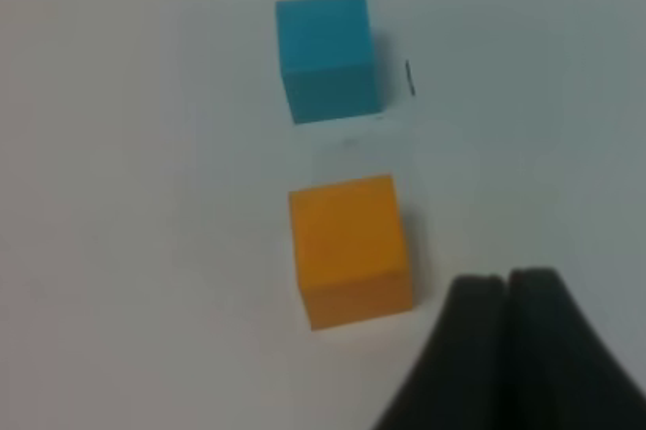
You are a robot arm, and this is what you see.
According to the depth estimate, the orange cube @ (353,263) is 34.7 centimetres from the camera.
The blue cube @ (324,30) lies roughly 30.3 centimetres from the fingertips.
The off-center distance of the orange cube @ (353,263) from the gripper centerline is 4.3 centimetres to the left.
